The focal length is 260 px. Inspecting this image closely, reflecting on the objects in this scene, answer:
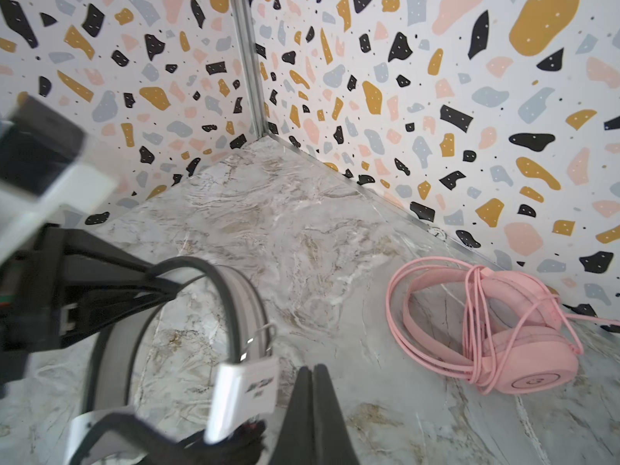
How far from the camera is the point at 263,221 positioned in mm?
559

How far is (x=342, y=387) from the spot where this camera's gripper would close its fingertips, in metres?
0.31

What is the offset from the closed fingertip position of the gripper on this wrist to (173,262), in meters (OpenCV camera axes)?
(-0.100, -0.029, 0.098)

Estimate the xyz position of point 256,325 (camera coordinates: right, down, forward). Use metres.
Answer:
(-0.034, 0.055, 0.167)

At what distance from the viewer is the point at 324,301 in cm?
44.1

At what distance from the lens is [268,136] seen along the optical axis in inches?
30.68

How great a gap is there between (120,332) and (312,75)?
56.9cm

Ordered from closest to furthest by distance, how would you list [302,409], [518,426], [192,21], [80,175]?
1. [302,409]
2. [80,175]
3. [518,426]
4. [192,21]

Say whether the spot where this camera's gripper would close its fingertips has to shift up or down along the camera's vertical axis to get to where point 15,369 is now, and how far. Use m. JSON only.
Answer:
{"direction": "down", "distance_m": 0.021}

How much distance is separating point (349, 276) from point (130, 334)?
33.5 cm

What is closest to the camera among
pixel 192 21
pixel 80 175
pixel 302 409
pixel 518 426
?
pixel 302 409

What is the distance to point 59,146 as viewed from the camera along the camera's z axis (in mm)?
120

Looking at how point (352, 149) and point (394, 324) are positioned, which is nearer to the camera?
point (394, 324)

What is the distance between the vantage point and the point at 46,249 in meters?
0.16

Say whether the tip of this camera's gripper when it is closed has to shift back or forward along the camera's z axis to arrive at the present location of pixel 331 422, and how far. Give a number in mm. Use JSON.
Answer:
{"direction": "back", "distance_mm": 27}

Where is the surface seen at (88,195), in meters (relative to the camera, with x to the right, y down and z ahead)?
(-0.114, -0.018, 0.135)

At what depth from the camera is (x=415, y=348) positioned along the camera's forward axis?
13.96 inches

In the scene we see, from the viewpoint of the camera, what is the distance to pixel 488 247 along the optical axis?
1.633 feet

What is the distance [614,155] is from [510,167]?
0.11 metres

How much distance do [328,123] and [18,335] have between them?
1.972 ft

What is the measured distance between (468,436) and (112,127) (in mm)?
802

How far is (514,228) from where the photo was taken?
44.6cm

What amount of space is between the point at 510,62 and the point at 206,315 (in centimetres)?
55.8

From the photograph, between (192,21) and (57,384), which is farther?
(192,21)

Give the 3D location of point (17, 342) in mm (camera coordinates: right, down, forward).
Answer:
(-150, 53, 136)

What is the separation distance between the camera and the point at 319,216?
1.849 feet

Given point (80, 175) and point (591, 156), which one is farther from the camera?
point (591, 156)
